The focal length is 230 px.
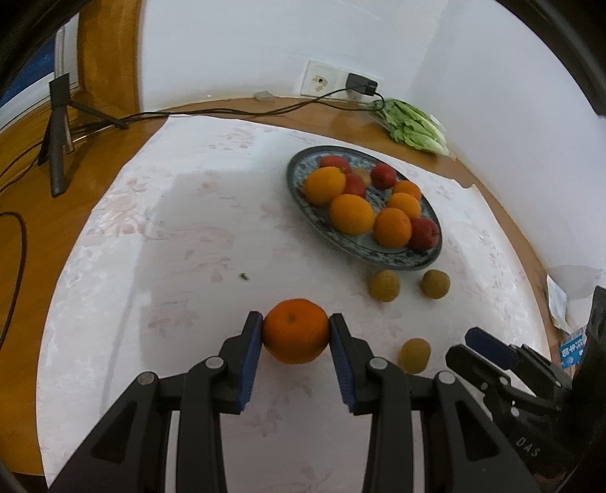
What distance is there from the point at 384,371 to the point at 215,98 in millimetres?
458

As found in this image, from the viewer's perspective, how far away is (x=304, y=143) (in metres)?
0.294

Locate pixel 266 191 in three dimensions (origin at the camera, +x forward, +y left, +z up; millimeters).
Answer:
(208, 33, 50)

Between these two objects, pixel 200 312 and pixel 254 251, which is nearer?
pixel 200 312

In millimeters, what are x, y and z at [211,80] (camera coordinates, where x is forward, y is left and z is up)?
(311, 156, 296)

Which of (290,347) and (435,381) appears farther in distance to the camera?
(290,347)

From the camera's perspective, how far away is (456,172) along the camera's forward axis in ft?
1.497

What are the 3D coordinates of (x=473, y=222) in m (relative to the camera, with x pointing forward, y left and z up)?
(0.306, -0.282, 0.043)

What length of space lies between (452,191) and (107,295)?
1.571ft

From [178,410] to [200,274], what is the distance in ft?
0.309

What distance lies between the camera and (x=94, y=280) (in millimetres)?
112

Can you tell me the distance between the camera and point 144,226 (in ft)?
0.490

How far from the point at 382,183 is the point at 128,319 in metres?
0.265

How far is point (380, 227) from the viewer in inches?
7.24

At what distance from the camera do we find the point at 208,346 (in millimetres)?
117

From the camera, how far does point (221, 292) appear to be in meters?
0.139

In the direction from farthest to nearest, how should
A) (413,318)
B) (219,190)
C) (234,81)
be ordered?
(234,81) → (219,190) → (413,318)

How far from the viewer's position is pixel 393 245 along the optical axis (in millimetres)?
187

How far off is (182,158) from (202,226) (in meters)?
0.104

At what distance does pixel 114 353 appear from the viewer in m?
0.092

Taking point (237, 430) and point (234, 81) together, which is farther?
point (234, 81)

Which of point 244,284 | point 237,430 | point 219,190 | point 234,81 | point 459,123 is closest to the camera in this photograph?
point 237,430

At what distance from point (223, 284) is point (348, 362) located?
0.096 meters
